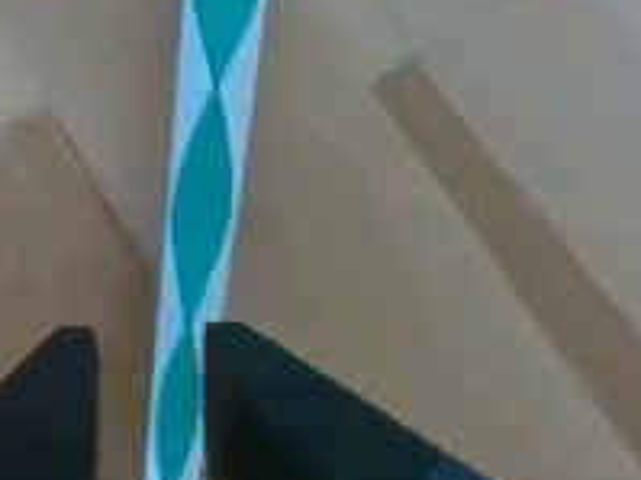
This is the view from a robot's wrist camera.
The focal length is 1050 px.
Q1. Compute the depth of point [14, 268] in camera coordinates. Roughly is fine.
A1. about 0.15 m

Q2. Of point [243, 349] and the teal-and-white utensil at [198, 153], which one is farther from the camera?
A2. the teal-and-white utensil at [198, 153]

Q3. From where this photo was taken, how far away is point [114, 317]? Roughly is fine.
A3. about 0.16 m

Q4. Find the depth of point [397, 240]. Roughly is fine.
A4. about 0.17 m

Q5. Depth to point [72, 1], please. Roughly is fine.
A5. about 0.16 m

